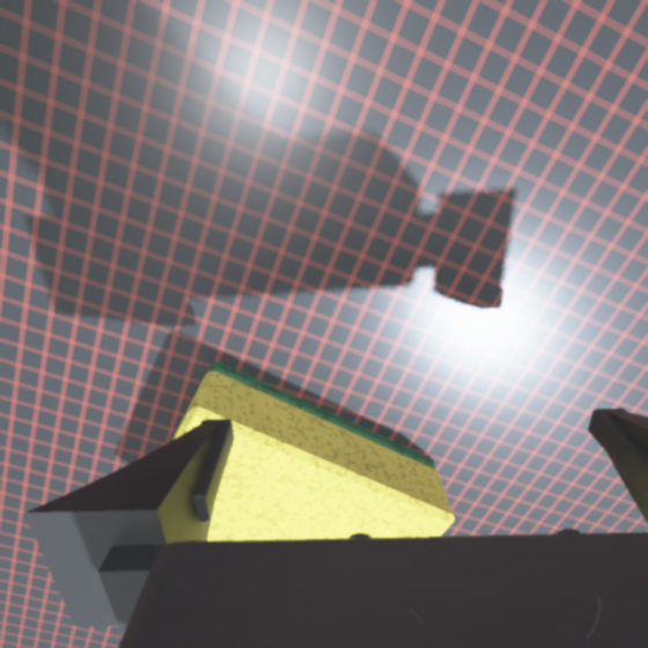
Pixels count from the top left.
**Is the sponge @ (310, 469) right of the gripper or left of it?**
left

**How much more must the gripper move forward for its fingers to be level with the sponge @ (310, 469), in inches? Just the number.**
0.4

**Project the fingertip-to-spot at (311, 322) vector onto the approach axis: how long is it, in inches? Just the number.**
1.7

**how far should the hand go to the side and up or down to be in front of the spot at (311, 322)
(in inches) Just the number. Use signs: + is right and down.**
[-1.1, -0.5]

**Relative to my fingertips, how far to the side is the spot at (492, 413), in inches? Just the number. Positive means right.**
1.7

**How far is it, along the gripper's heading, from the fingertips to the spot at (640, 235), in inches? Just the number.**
1.8

